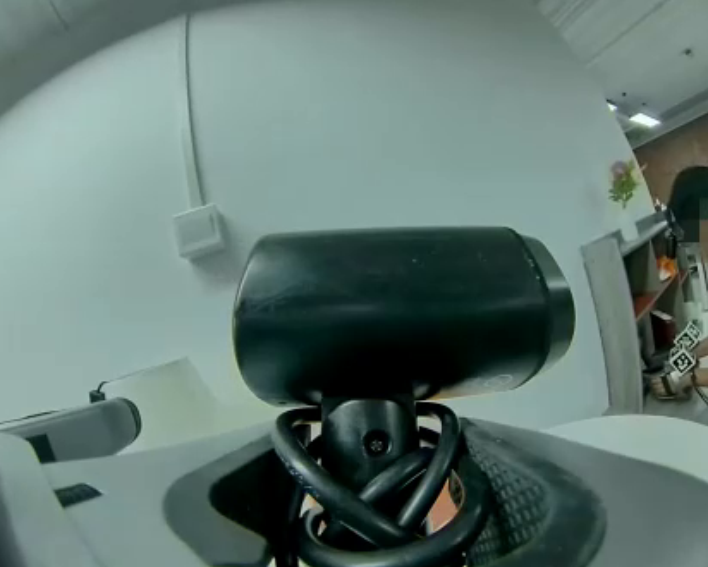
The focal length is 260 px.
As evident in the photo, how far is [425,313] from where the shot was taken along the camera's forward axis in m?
0.086

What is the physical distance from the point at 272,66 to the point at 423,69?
0.454 m

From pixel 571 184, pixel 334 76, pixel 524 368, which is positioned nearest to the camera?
pixel 524 368

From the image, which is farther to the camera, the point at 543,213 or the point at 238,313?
the point at 543,213

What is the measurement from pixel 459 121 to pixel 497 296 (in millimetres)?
795

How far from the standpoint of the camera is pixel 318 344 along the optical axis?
3.46 inches

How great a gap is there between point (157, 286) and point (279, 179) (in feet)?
1.114

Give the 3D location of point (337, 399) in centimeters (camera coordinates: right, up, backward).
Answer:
(-0.7, -4.4, -9.4)

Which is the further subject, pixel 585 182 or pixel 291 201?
pixel 585 182

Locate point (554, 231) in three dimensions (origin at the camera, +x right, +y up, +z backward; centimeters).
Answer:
(61.9, 17.0, -66.7)

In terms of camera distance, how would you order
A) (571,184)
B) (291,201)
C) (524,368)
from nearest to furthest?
(524,368), (291,201), (571,184)

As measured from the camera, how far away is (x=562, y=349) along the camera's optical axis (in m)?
0.087

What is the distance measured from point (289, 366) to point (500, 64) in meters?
1.269

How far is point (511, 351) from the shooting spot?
0.085 metres

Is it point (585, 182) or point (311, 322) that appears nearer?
point (311, 322)

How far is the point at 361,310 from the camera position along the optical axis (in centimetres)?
8.7

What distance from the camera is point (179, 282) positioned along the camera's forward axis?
19.12 inches

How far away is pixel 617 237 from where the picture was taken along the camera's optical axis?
663mm

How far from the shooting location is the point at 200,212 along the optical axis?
468 mm

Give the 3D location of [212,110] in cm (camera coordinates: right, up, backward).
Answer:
(-35.6, 42.3, -54.3)

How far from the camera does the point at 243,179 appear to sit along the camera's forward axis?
0.534 meters

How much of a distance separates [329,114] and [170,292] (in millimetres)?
545

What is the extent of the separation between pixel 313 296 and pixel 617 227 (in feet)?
4.250
